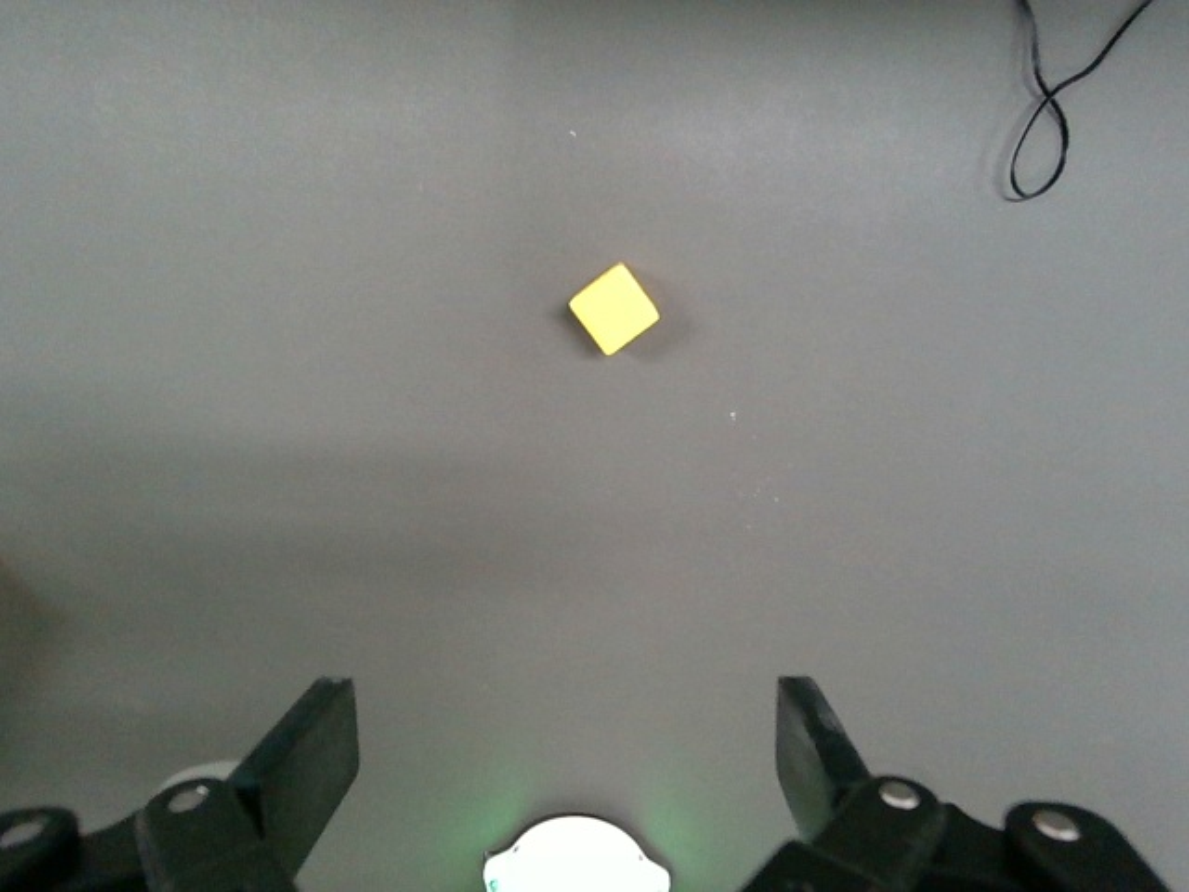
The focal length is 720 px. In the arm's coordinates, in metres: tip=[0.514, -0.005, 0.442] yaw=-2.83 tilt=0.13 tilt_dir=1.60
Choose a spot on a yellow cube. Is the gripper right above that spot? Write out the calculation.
Yellow cube: at (614, 307)
Where the gripper would land: (600, 392)
Offset right in the image ≈ 0.013 m
Offset up in the image ≈ 0.073 m
Image right, in the arm's axes = (cos(yaw), sin(yaw)) = (cos(-2.83), sin(-2.83)) = (-0.952, -0.307)
Image up, in the arm's axes = (-sin(yaw), cos(yaw)) = (0.307, -0.952)
Move = offset right × image right + offset up × image up = 0.013 × (-0.952, -0.307) + 0.073 × (0.307, -0.952) = (0.010, -0.073) m
Target = tip + move = (0.514, -0.005) + (0.010, -0.073) = (0.524, -0.078) m
Distance to move = √(0.010² + (-0.073)²) = 0.074 m
Lined up (within 0.02 m)? 0.074 ≥ 0.02, so no
